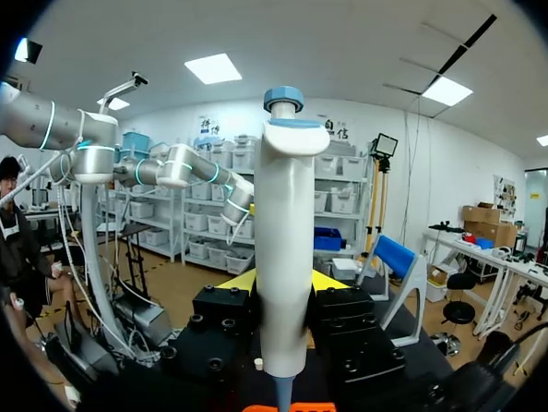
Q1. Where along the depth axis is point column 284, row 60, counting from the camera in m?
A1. 1.8 metres

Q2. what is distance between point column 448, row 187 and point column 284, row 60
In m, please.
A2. 3.1 metres

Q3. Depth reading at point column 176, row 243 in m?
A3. 2.8 metres

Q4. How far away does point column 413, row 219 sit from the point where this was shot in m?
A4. 2.4 metres

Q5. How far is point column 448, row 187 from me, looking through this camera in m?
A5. 2.2 metres

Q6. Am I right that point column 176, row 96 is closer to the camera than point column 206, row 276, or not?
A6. no

